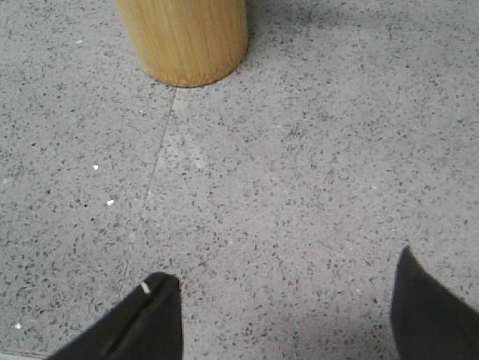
Camera-to-cylinder range? No need to be exact. Tell me briefly. 26 cm, roughly.
Compared with the jaws, is the cylinder on the left or the right? Tell me briefly. It's left for the cylinder.
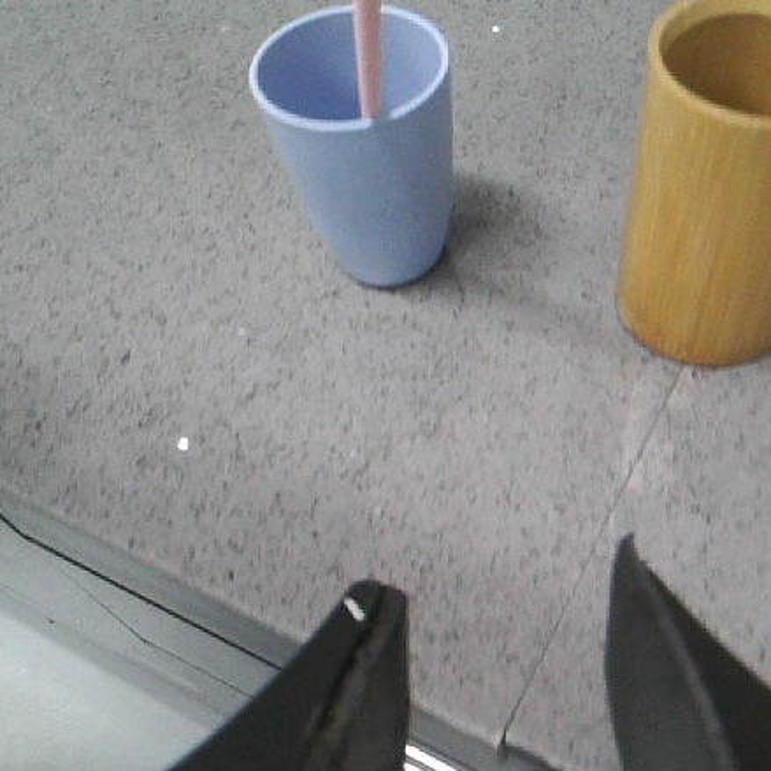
Camera-to-cup seen at column 373, row 180 range? No need to be exact. Tell me briefly. 34 cm, roughly.
Compared with the jaws, is the cup seen at column 373, row 180 on the left or the right? Tell me briefly. It's left for the cup seen at column 373, row 180.
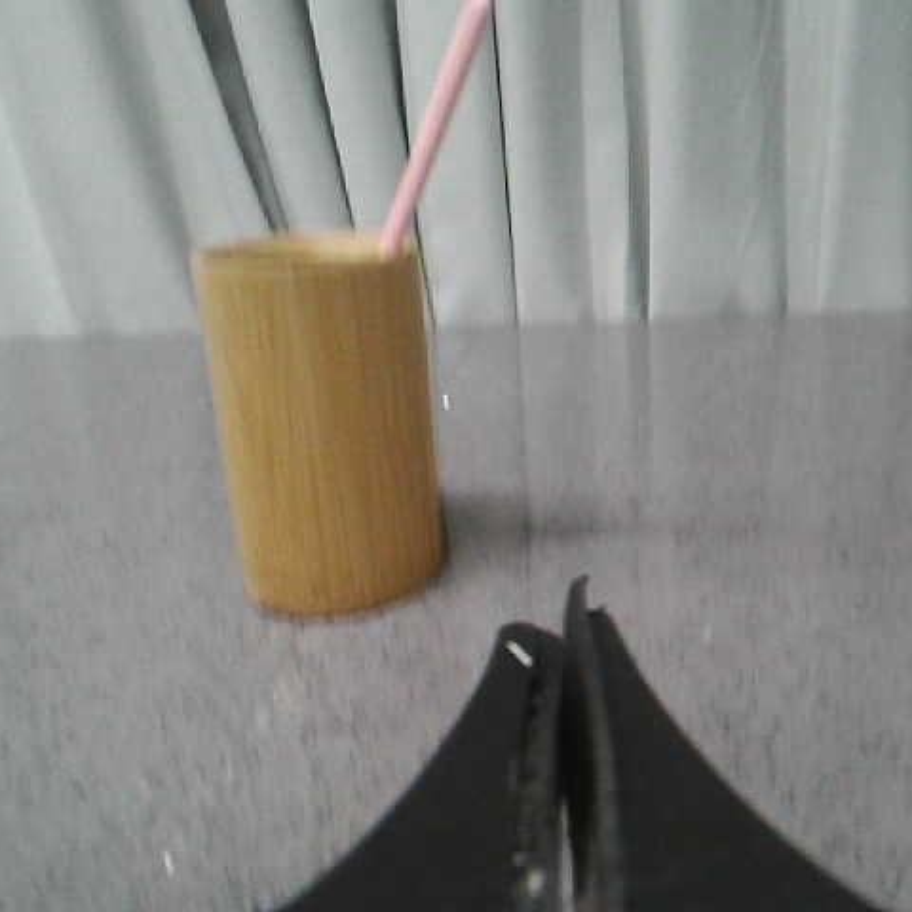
Camera-to-cup range? No need to be exact. Tell me briefly. 32 cm, roughly.
Compared with the jaws, is the cup on the left or the right? Tell me briefly. It's left for the cup.
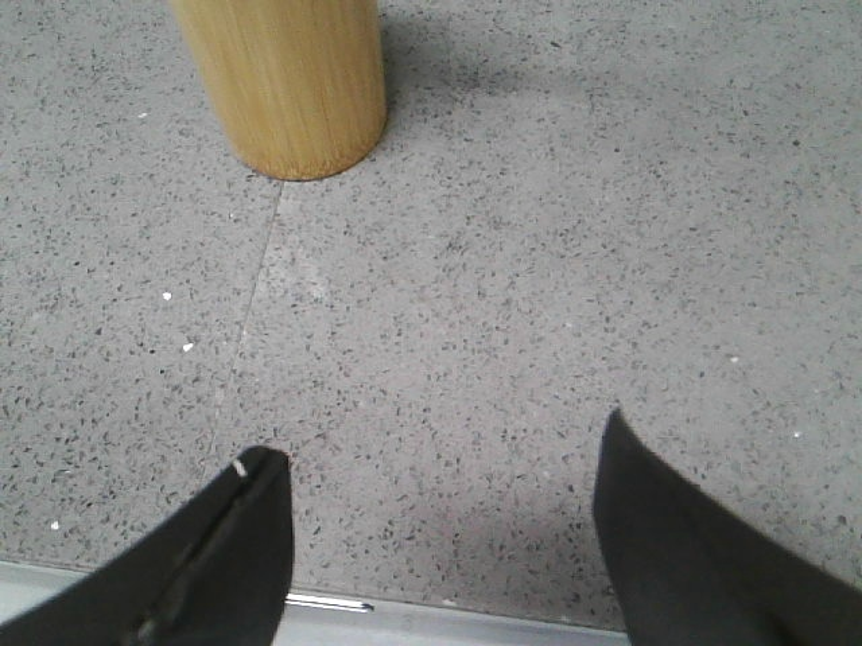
Camera-to-cylinder range? No need to be exact. Tell me briefly. 26 cm, roughly.
Compared with the jaws, is the cylinder on the left or the right? Tell me briefly. It's left for the cylinder.
